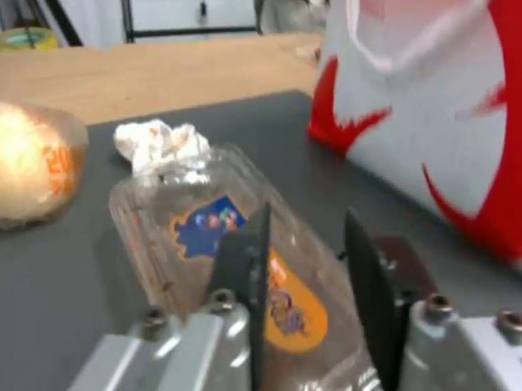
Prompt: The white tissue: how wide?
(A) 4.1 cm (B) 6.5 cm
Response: A

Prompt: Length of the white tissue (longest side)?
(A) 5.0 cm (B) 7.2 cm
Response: B

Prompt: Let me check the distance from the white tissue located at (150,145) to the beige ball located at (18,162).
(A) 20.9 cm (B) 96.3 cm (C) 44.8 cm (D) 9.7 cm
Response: D

